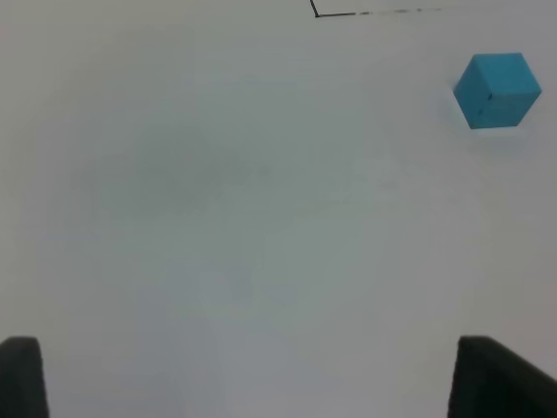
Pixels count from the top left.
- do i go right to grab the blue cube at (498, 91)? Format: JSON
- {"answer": true}
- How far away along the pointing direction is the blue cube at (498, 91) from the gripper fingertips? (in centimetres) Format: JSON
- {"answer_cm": 29.5}
